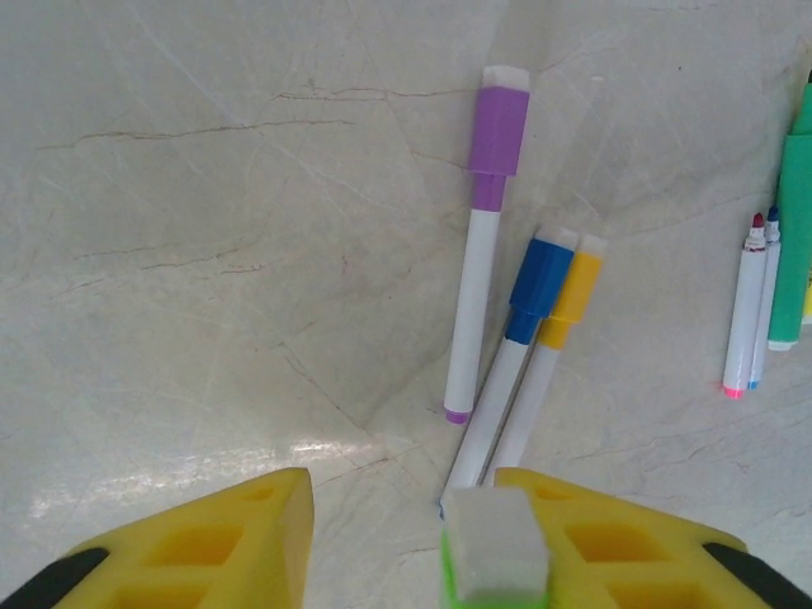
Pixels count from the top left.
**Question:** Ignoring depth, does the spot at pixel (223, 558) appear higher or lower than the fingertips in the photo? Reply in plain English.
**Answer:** The spot at pixel (223, 558) is lower in the photo.

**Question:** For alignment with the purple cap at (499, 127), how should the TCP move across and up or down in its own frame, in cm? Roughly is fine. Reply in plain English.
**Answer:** To center the purple cap at (499, 127) on the tool axis, the gripper moves 3 cm to the right and 6 cm up.

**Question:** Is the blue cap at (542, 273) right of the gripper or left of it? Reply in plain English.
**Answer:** To reach the blue cap at (542, 273), the hand has to go right.

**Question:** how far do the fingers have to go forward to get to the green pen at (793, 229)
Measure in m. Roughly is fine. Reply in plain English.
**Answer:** To be level with the green pen at (793, 229), the gripper must still advance 0.14 m.

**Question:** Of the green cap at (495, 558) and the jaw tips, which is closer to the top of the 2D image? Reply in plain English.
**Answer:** The jaw tips are nearer the top of the 2D image than the green cap at (495, 558).

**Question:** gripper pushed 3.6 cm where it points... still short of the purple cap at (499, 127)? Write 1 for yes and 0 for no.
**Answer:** 1

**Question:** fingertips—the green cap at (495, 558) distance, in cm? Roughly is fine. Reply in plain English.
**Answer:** The Euclidean distance from the gripper fingertips to the green cap at (495, 558) is 3 cm.

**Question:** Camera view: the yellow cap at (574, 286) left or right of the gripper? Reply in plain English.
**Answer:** Relative to my fingers, the yellow cap at (574, 286) is on my right.

